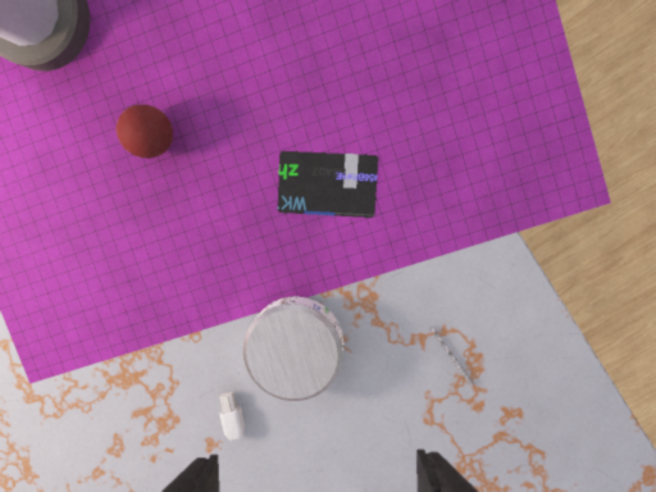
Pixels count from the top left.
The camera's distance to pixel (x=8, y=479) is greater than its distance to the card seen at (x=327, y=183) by 57 mm.
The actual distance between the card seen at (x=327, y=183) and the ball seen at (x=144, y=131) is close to 153 mm.
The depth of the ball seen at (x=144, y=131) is 341 mm.
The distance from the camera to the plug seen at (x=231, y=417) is 393 mm.
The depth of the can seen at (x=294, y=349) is 359 mm.
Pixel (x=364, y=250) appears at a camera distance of 381 mm.
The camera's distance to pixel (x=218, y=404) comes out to 408 mm.
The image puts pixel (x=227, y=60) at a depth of 372 mm.
